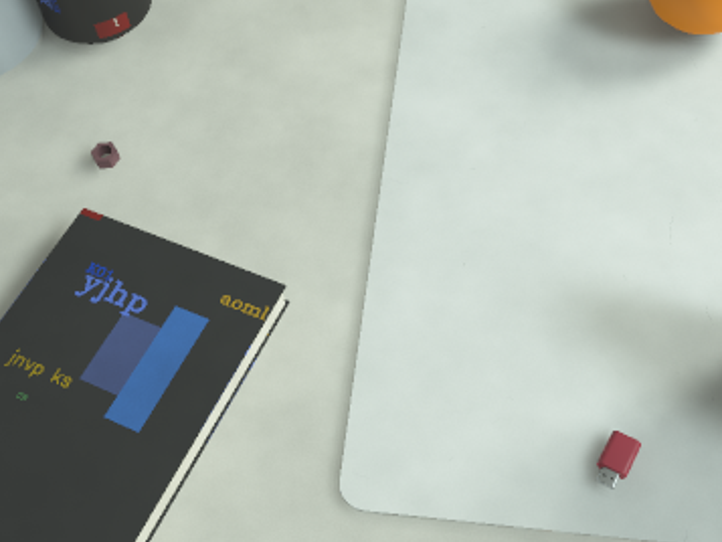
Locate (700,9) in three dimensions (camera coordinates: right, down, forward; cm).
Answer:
(17.8, -13.6, 51.2)

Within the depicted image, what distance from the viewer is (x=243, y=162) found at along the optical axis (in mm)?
516

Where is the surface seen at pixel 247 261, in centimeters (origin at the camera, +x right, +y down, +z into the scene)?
(-5.8, -0.4, 48.1)

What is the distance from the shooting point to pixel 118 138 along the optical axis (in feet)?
1.740

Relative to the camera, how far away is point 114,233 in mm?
475

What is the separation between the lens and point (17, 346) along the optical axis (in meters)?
0.442

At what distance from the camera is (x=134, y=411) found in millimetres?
420

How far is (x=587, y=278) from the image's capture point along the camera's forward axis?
1.521 feet

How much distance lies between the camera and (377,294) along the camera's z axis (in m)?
0.464

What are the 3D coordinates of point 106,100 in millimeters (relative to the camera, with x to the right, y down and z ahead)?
(-146, -97, 547)

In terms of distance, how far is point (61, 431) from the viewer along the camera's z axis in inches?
16.39

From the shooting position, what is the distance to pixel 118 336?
1.450 ft
